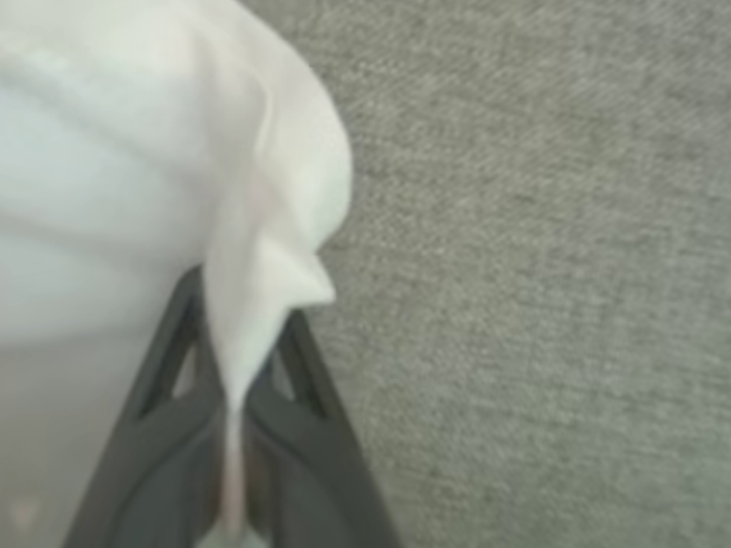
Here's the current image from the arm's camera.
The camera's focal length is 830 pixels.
Given the point at (34, 379) and the point at (580, 542), return the one closer to the camera.
(A) the point at (580, 542)
(B) the point at (34, 379)
B
Tell me the distance from the camera to the point at (52, 194).
(A) 9 cm
(B) 4 cm
A
What's the 3D distance the point at (580, 542) to the point at (34, 379)?
(A) 2 cm
(B) 7 cm
(C) 4 cm
B
I want to know how far the point at (720, 530) is from the point at (268, 177).
(A) 14 cm
(B) 8 cm
B
how far the point at (52, 194) from the point at (550, 407)
(A) 4 cm
(B) 7 cm
(C) 12 cm
B
